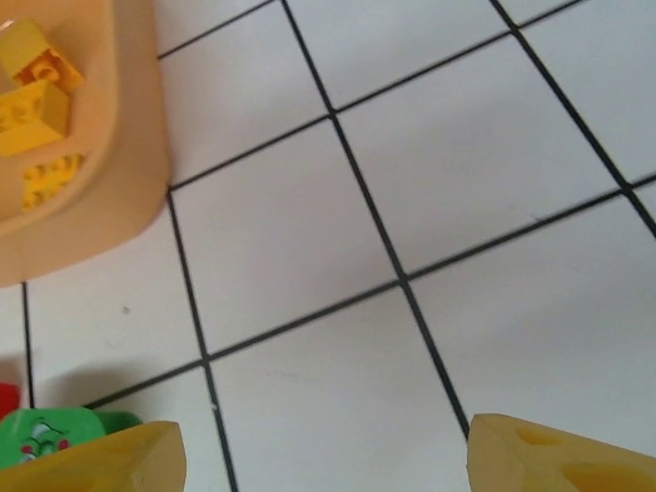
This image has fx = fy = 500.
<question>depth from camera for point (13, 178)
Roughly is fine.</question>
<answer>About 31 centimeters from the camera.</answer>
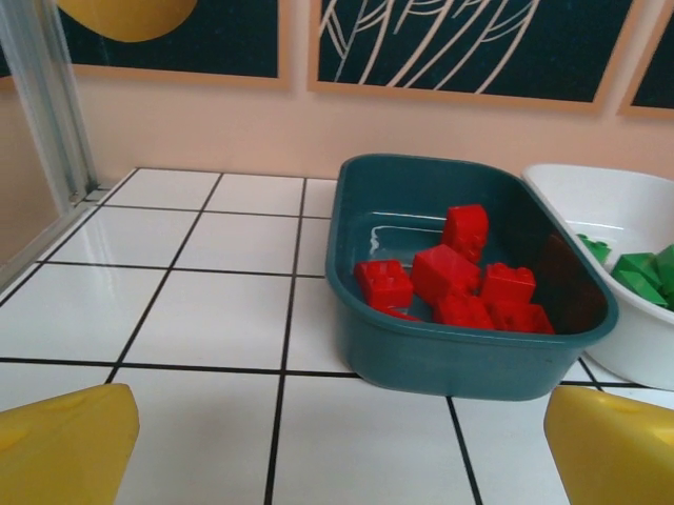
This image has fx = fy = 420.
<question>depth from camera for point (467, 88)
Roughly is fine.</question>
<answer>About 45 centimeters from the camera.</answer>
